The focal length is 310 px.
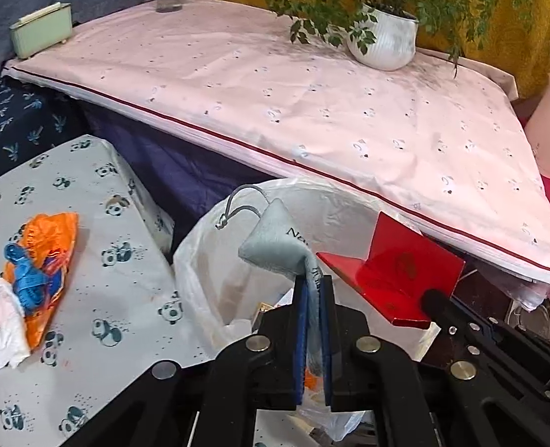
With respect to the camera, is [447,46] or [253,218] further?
[447,46]

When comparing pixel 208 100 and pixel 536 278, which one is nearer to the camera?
pixel 536 278

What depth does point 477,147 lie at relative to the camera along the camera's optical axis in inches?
17.05

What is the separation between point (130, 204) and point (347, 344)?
0.330 meters

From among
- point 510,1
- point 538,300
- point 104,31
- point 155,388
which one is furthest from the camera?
point 104,31

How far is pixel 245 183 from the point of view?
0.652m

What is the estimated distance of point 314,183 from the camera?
0.353 m

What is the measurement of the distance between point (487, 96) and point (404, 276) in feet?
2.328

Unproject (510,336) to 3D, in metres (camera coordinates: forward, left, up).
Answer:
(0.136, -0.141, -0.074)

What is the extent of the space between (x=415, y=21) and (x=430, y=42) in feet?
0.885

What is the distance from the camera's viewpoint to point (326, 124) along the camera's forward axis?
0.405 metres

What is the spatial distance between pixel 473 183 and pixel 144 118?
1.606 ft

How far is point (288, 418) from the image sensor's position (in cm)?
21.4

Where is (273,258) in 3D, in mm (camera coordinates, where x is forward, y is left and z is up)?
(137, 1, -16)

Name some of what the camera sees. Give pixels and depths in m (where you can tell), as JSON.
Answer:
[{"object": "panda-print bench", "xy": [79, 358], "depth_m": 0.213}, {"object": "potted plant", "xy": [384, 37], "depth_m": 0.516}, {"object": "grey drawstring pouch", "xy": [275, 236], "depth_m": 0.137}, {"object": "white-lined trash bin", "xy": [202, 260], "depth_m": 0.283}, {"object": "pale green box", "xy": [42, 29]}]

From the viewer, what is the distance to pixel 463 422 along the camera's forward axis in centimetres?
4.8

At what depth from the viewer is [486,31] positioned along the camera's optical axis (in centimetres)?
36.5

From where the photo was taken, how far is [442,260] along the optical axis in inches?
6.77
